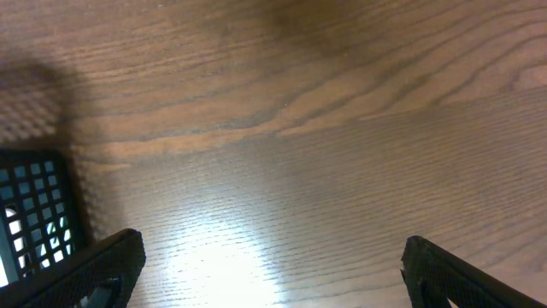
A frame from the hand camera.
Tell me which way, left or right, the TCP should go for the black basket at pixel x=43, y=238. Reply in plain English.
Should be left.
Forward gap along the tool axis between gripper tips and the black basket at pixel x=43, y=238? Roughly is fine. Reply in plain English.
4 in from the fingertips.
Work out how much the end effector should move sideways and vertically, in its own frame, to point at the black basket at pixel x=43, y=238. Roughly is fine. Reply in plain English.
Move 7 in to the left and 3 in down.
